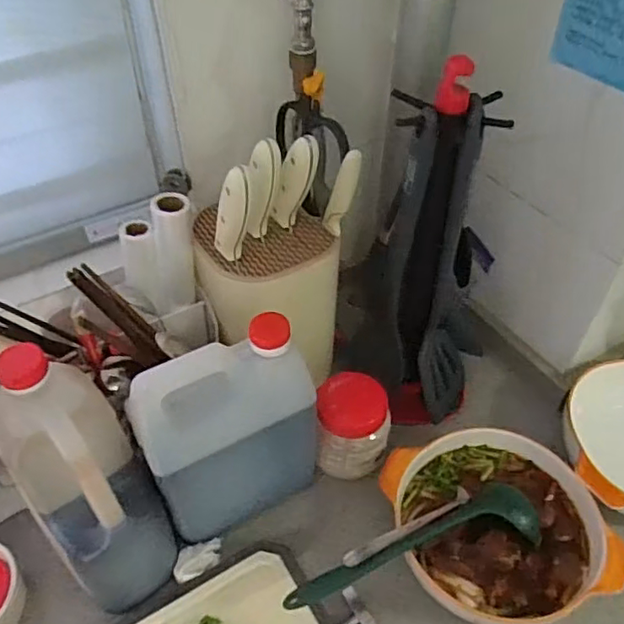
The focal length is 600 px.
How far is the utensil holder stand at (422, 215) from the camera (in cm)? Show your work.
Opposite edges: (457, 54), (401, 423)
Real size ≈ 37.2 cm
Size in the image = √((457 - 401)² + (423 - 54)²) = 373 px
Distance = focal length · real size / size in the image = 600 · 37.2 / 373 = 59.8 cm
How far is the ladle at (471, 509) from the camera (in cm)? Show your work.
Opposite edges: (283, 600), (539, 529)
Real size ≈ 24.8 cm
Size in the image = √((539 - 283)² + (600 - 529)²) = 266 px
Distance = focal length · real size / size in the image = 600 · 24.8 / 266 = 55.9 cm
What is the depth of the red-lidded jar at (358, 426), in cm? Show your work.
Opposite edges: (350, 371), (350, 480)
Real size ≈ 11.5 cm
Size in the image = 480 - 371 = 109 px
Distance = focal length · real size / size in the image = 600 · 11.5 / 109 = 63.3 cm
